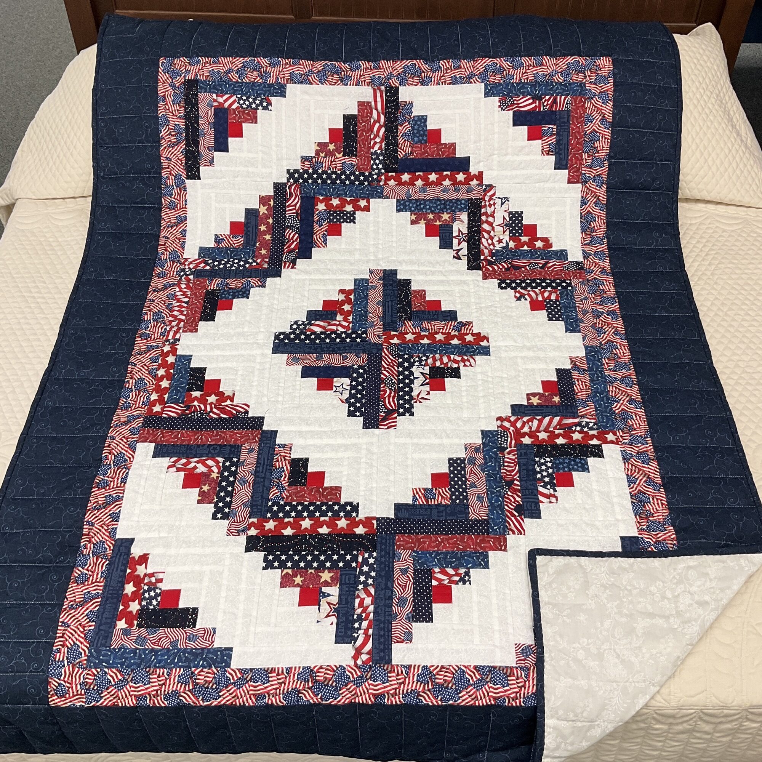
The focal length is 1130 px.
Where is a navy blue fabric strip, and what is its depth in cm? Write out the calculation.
Position in the image: (111, 594)
Edge pixels: (88, 657), (123, 539)
Size in pixels = sqrt((123 - 88)**2 + (657 - 539)**2) = 123 px
Actual size ~ 20.5 cm
Depth = focal length * actual size / size in pixels = 1130 * 20.5 / 123 = 188.3 cm
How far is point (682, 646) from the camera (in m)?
1.81
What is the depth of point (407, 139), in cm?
244.1
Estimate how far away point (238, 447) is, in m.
2.08
